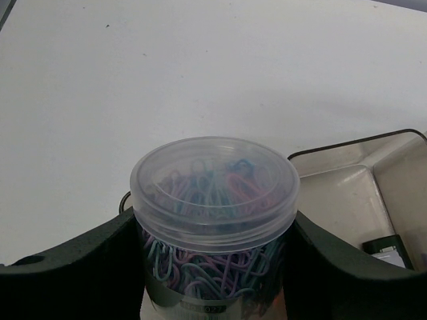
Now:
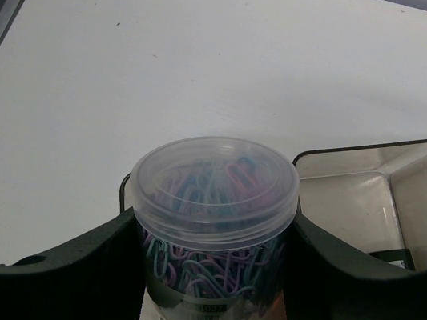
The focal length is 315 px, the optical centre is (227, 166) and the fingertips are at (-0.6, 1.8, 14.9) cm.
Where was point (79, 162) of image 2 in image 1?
[73, 163]
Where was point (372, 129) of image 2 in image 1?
[353, 125]
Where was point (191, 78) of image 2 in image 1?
[181, 77]
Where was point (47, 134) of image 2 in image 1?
[40, 134]
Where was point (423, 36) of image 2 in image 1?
[394, 31]
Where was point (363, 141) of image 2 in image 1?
[347, 137]
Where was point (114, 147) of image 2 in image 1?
[107, 148]
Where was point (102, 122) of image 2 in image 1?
[94, 123]
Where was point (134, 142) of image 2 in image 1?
[127, 142]
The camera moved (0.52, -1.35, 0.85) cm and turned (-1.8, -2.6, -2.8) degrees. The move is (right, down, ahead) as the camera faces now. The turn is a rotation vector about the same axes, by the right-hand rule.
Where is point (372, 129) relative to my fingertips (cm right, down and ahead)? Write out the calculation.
In image 1: (353, 125)
Lens distortion: small
Without the rotation = (353, 125) rotated by (1.8, 2.6, 2.8) degrees = (373, 121)
Disparity in y = 121 - 129 = -8 px, too small to triangulate
Estimated depth ≈ 21.4 cm
Right of the camera = (x - centre x) × depth / focal length = (372 - 227) × 21.4 / 315 = 9.9 cm
Down from the camera = (y - centre y) × depth / focal length = (129 - 166) × 21.4 / 315 = -2.5 cm
Offset = (right, down, depth) - fingertips = (9.9, -2.5, 21.4) - (-0.6, 1.8, 14.9) = (10.5, -4.3, 6.5) cm
If I closed now, would that point be between the fingertips? no
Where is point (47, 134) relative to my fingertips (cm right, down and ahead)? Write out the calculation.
In image 1: (40, 134)
Lens distortion: small
Without the rotation = (40, 134) rotated by (1.8, 2.6, 2.8) degrees = (60, 116)
Disparity in y = 116 - 134 = -18 px
Pixels from centre = 116 - 166 = -50 px
Depth = (focal length × move down - pixels from centre × move ahead) / disparity = (315 × (-1.35) - (-50) × 0.85) / (-18) = (-425.25 - (-42.5)) / (-18) = -382.75 / (-18) = 21.3 cm
Right of the camera ≈ -12.4 cm
Down from the camera ≈ -2.2 cm
Offset = (right, down, depth) - fingertips = (-12.4, -2.2, 21.3) - (-0.6, 1.8, 14.9) = (-11.8, -4.0, 6.4) cm
If I closed now, would that point be between the fingertips? no
